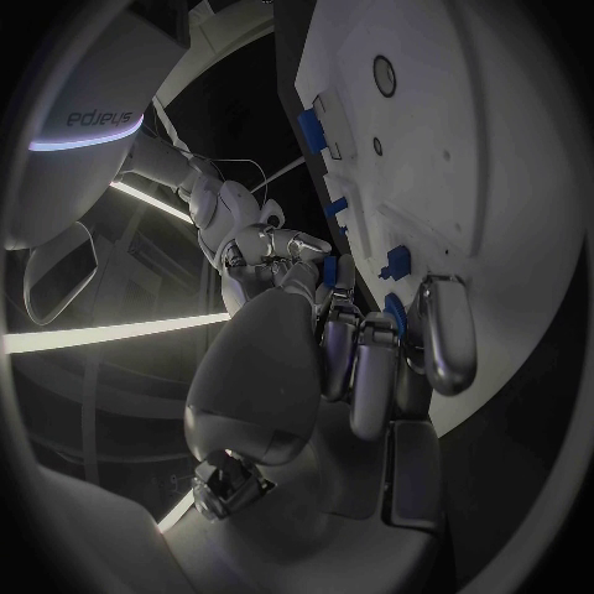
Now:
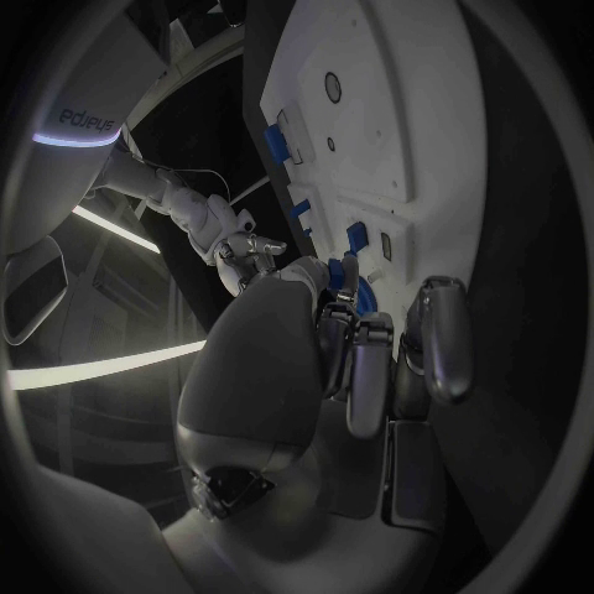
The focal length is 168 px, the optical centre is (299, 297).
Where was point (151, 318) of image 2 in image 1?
[184, 285]
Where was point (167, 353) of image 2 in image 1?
[196, 321]
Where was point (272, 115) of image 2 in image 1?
[308, 99]
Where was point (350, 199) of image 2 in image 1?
[396, 215]
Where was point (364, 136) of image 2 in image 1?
[424, 151]
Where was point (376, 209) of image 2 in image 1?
[427, 240]
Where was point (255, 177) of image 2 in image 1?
[292, 157]
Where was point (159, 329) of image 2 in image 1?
[190, 296]
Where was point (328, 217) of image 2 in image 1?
[367, 222]
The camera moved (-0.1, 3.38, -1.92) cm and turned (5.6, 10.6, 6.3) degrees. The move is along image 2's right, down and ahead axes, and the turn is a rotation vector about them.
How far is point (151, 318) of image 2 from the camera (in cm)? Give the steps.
Same point in image 1: (184, 285)
Lens distortion: too large to triangulate
Estimated depth ≈ 219.6 cm
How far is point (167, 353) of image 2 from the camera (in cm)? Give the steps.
Same point in image 1: (196, 321)
Lens distortion: too large to triangulate
Estimated depth ≈ 154.9 cm
